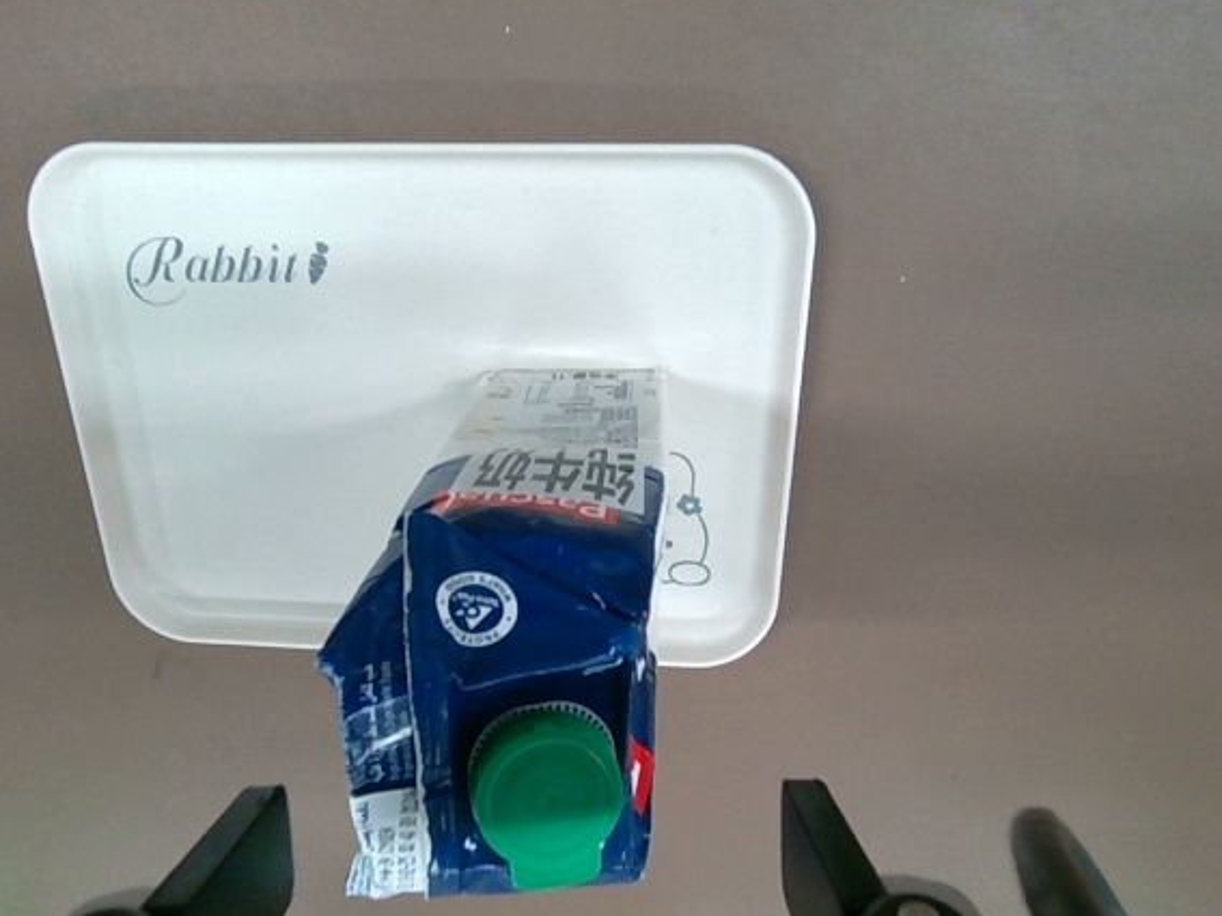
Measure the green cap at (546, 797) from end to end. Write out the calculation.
True size ≈ 3.0 cm
Endpoints: (472, 808), (624, 787)
Size in pixels = √((624 − 472)² + (808 − 787)²) = 153 px
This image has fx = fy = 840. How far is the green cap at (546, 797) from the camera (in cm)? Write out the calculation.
Distance = focal length × true size ÷ size in pixels = 840 × 3.0 ÷ 153 = 16.5 cm
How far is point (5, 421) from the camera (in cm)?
37.2
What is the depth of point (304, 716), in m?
0.419
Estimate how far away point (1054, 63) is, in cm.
29.0
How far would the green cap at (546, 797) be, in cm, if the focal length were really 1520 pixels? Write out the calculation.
Distance = focal length × true size ÷ size in pixels = 1520 × 3.0 ÷ 153 = 29.8 cm
